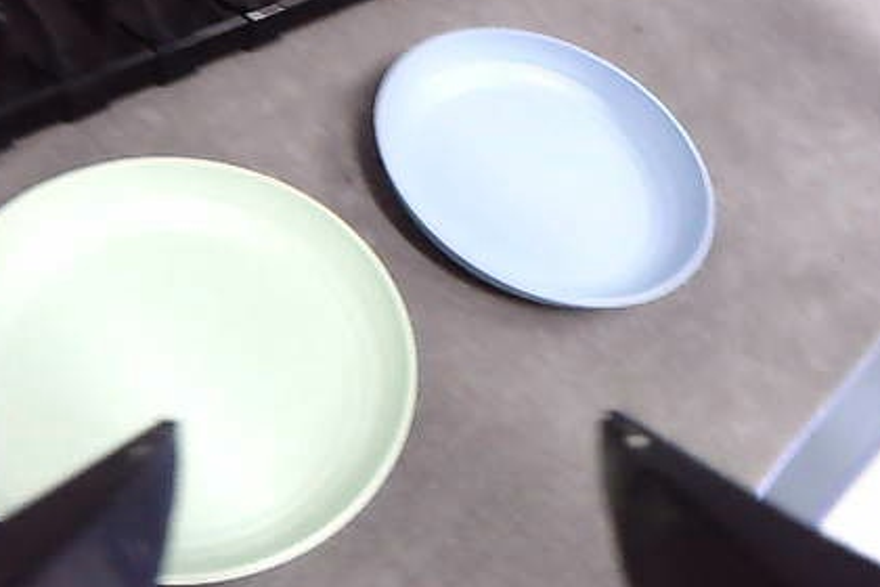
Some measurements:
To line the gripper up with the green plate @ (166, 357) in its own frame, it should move 9.8 centimeters to the left and 11.6 centimeters down.
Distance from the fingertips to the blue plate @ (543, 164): 43.5 centimeters.
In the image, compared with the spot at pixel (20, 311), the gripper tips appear lower.
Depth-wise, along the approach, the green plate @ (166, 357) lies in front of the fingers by 25.9 centimeters.
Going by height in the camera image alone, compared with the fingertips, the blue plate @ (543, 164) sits higher.
